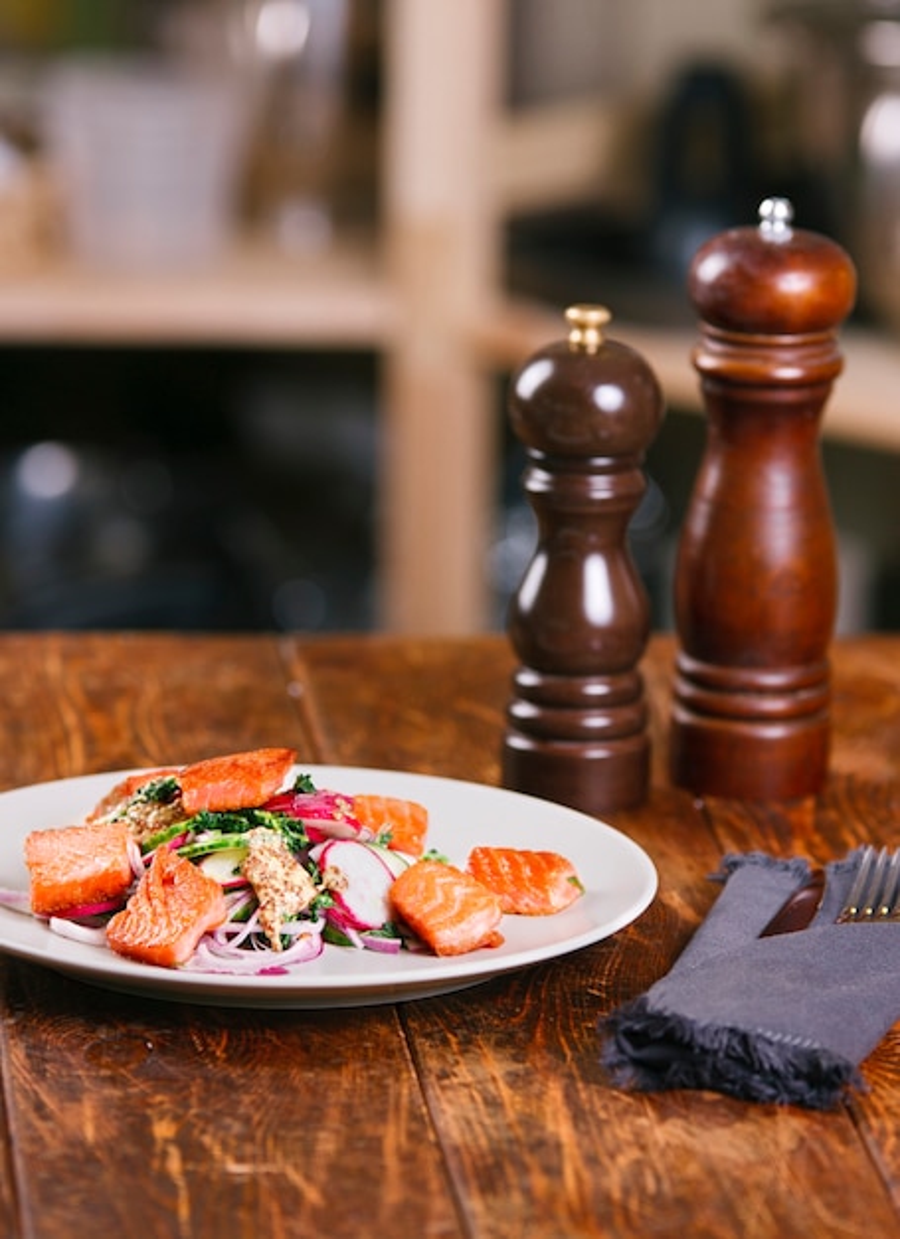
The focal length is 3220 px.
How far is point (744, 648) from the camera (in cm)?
119.9
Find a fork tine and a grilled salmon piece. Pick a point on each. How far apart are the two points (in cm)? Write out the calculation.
Fork tine: at (859, 887), depth ≈ 108.2 cm
Grilled salmon piece: at (167, 913), depth ≈ 97.2 cm
Gap in the image plane ≈ 22.3 cm
Depth gap = 108.2 − 97.2 = 11.0 cm
Distance = √(gap in the image plane² + depth gap²) = √(22.3² + 11.0²) = 24.9 cm
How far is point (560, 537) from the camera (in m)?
1.166
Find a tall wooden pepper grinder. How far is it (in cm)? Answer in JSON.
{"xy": [760, 513], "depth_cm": 119.3}
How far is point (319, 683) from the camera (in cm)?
137.2
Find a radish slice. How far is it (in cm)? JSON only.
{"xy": [357, 883], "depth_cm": 100.3}
